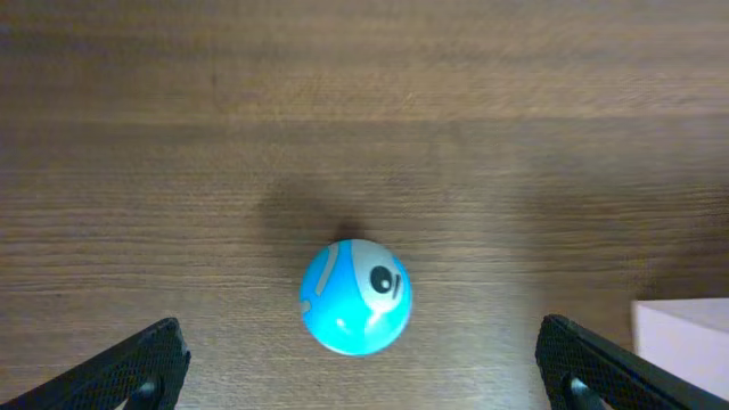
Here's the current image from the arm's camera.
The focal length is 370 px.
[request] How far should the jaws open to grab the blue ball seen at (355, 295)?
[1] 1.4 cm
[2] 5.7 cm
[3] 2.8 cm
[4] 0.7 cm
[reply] [2] 5.7 cm
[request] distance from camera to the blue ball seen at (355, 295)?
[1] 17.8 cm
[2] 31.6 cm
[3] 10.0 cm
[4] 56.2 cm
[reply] [1] 17.8 cm
